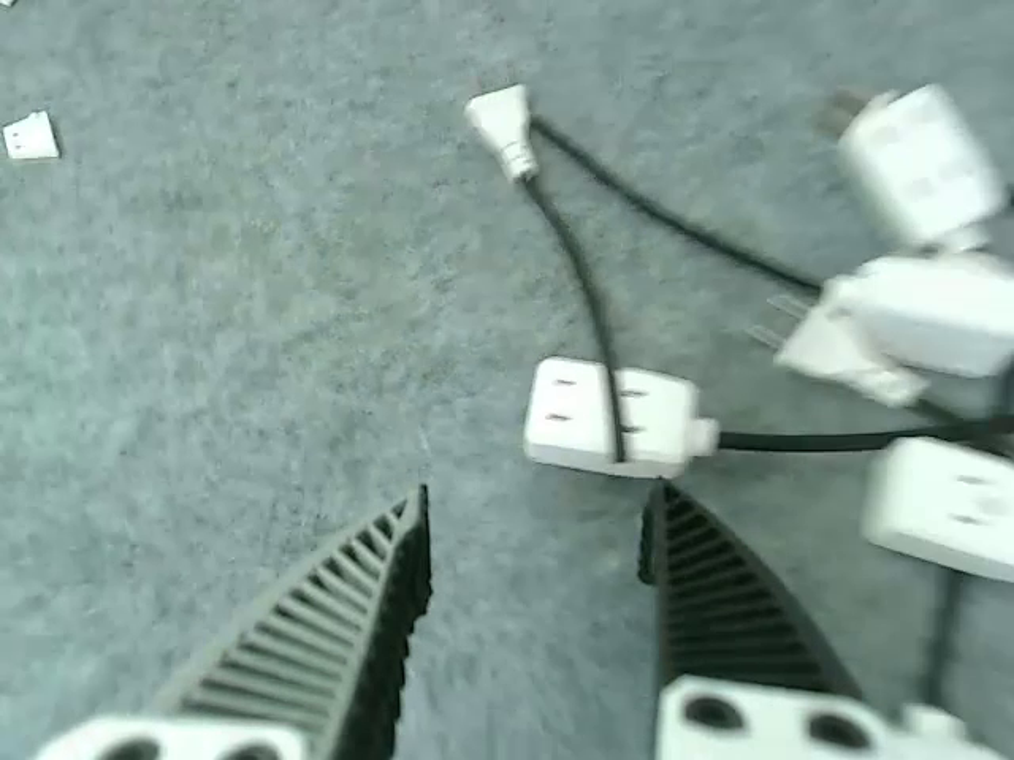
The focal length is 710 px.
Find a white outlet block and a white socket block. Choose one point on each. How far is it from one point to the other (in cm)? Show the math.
White outlet block: pixel (941, 497), depth ≈ 20.6 cm
White socket block: pixel (567, 428), depth ≈ 22.0 cm
Gap in the image plane ≈ 10.8 cm
Depth gap = 22.0 − 20.6 = 1.4 cm
Straight-line distance = √(gap in the image plane² + depth gap²) = √(10.8² + 1.4²) = 10.9 cm
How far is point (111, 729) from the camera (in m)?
0.07
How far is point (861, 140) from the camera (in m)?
0.26
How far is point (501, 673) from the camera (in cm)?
21.2
